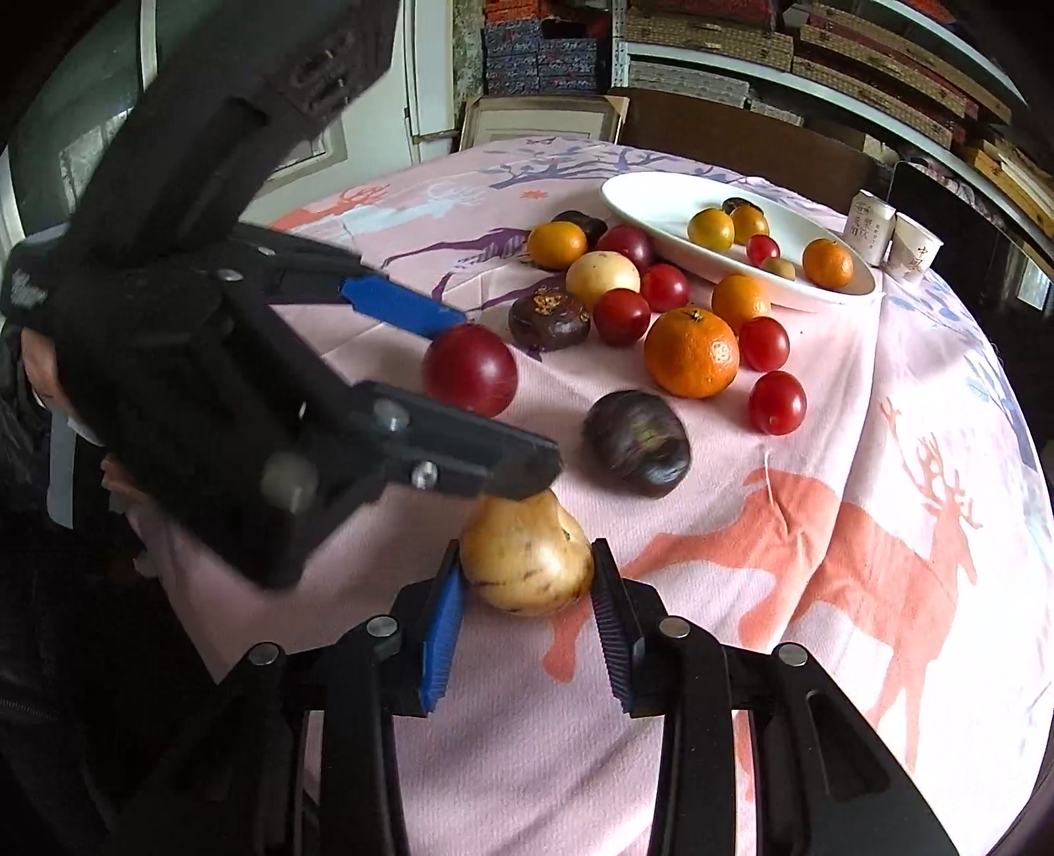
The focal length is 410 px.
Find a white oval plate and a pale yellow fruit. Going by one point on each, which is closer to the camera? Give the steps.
White oval plate: at (660, 203), depth ≈ 33.7 cm
Pale yellow fruit: at (525, 554), depth ≈ 10.0 cm
Comparison: 10.0 < 33.7
Closer: pale yellow fruit
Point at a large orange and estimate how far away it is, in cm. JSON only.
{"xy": [690, 349], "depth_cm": 16.2}
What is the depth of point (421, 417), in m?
0.078
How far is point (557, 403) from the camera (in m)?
0.178
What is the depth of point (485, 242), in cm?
29.8
